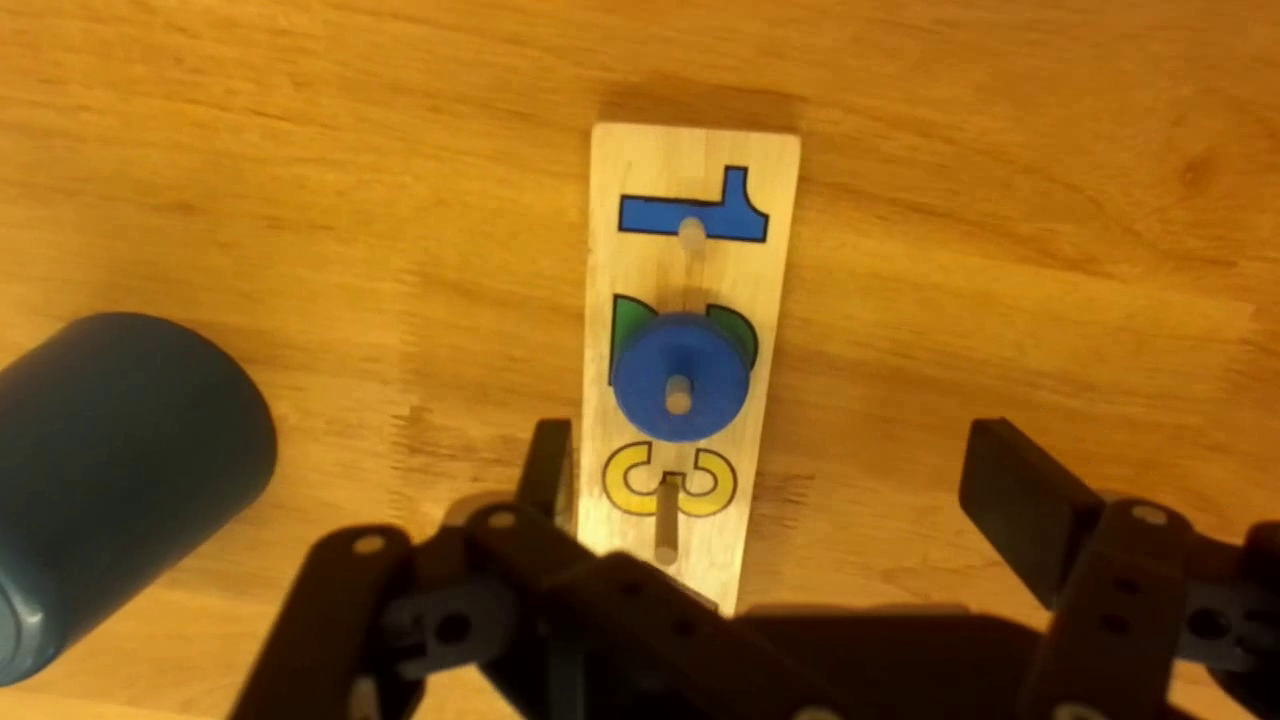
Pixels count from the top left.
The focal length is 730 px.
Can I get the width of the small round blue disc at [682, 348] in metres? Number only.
0.036
